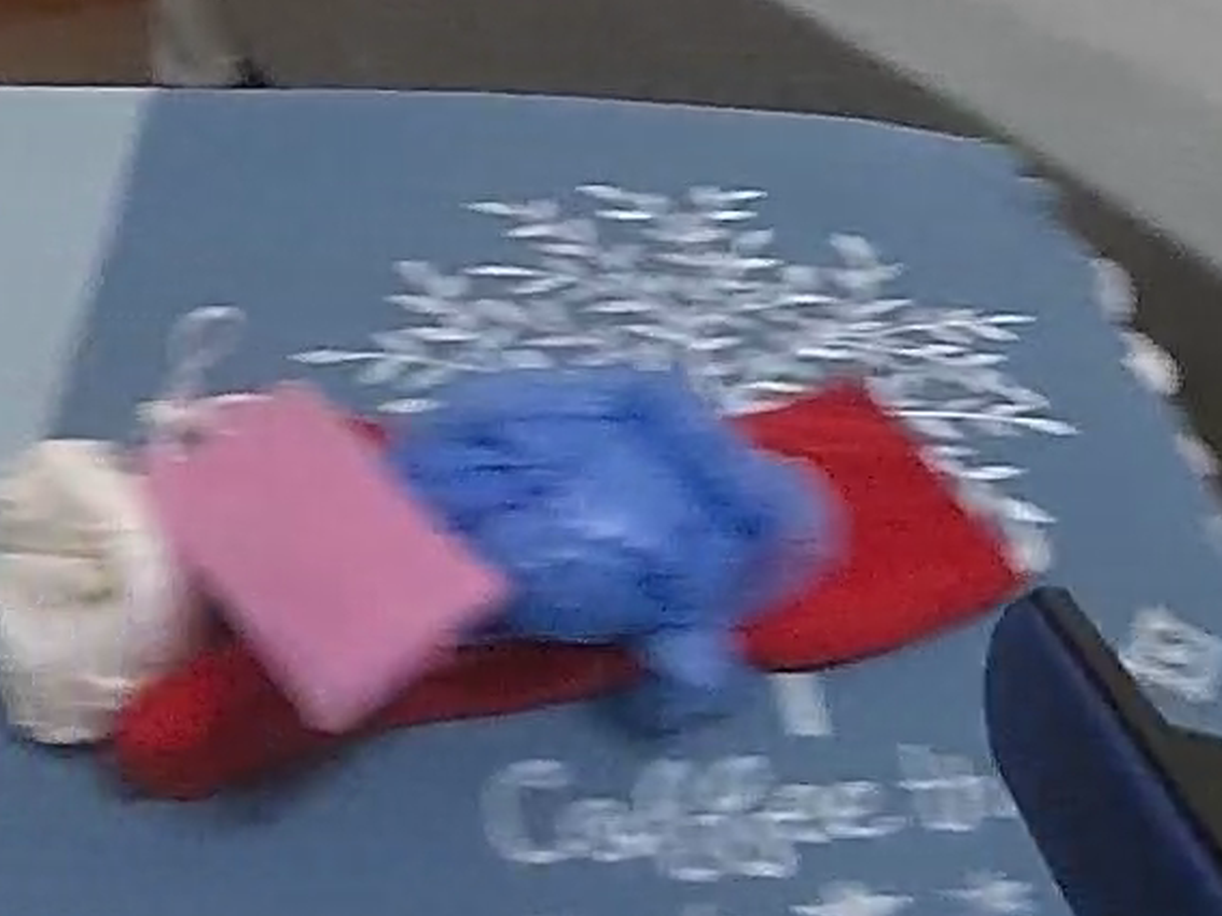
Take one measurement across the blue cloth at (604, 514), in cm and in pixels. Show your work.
Real size ≈ 7.6 cm
Edge pixels: (439, 402), (751, 613)
Size in the image = √((751 - 439)² + (613 - 402)²) = 377 px
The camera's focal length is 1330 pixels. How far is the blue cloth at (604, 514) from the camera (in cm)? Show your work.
Distance from the camera = focal length · real size / size in the image = 1330 · 7.6 / 377 = 26.8 cm
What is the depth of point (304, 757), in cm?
24.3
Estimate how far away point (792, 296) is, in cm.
39.2
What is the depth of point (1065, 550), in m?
0.30
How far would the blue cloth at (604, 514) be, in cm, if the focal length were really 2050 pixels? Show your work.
Distance from the camera = focal length · real size / size in the image = 2050 · 7.6 / 377 = 41.3 cm
